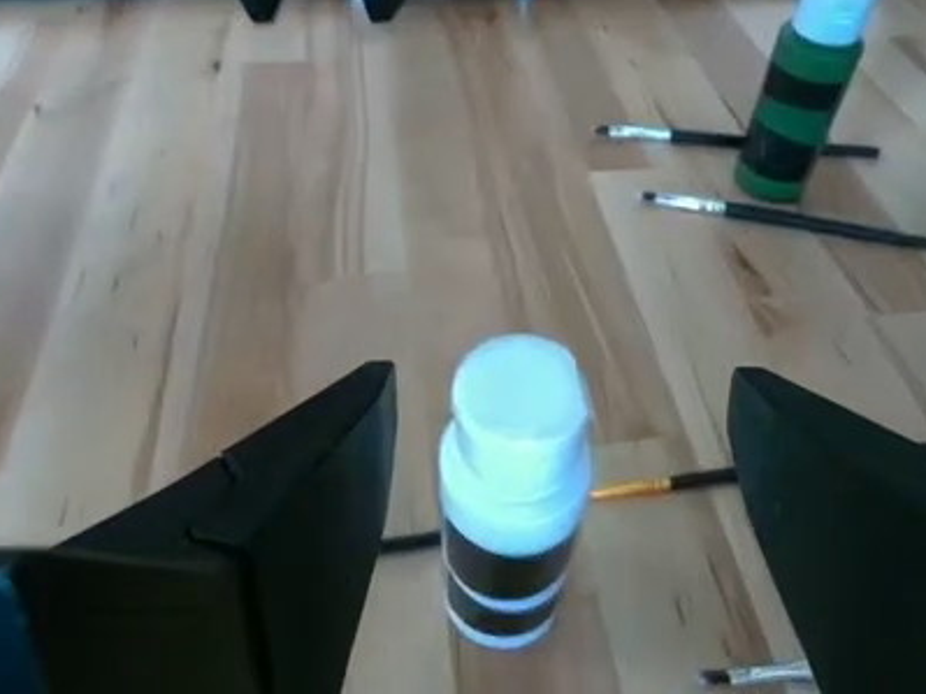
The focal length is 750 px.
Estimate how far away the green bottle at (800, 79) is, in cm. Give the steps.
True size: about 3.2 cm
Edge pixels: (768, 66), (843, 97)
Apparent size = sqrt((843 - 768)^2 + (97 - 66)^2) = 81 px
Depth = focal length * true size / apparent size = 750 * 3.2 / 81 = 29.6 cm
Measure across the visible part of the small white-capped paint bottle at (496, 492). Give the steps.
True size: about 3.1 cm
Edge pixels: (442, 492), (588, 492)
Apparent size = 588 - 442 = 146 px
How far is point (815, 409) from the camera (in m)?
0.088
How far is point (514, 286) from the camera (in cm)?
30.1
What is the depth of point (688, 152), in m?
0.369
